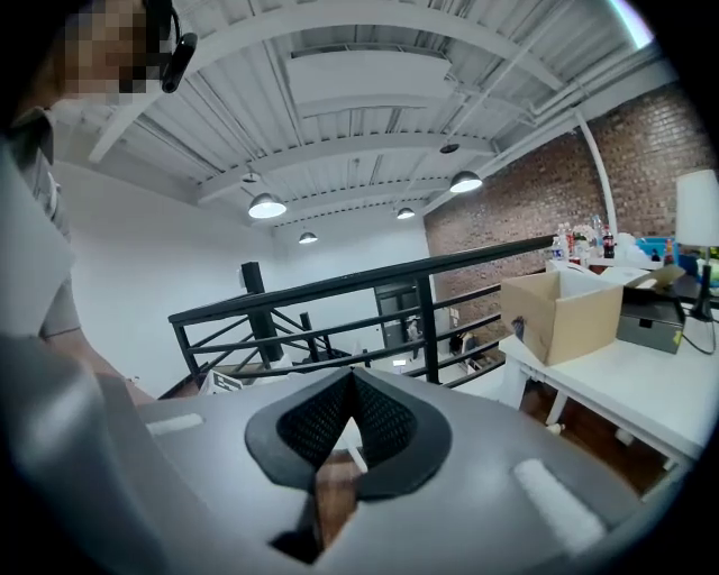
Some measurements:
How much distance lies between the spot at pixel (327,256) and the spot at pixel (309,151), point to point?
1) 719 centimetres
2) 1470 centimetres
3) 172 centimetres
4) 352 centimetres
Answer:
4)
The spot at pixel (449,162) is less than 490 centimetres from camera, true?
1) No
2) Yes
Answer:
2)
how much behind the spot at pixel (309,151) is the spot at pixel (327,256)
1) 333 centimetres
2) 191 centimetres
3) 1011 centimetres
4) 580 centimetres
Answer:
1)
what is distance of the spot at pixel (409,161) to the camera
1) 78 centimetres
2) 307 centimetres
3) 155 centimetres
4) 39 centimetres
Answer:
2)
